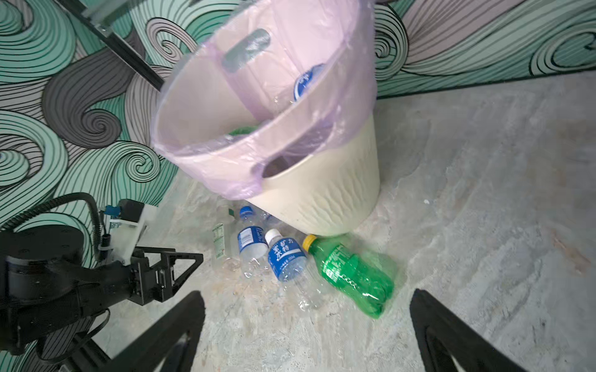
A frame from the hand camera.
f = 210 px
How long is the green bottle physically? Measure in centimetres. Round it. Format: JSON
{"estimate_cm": 15}
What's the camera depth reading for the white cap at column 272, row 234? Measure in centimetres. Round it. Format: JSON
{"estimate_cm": 42}
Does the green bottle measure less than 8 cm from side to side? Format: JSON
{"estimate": true}
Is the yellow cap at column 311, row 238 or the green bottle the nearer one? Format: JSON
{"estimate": "green bottle"}
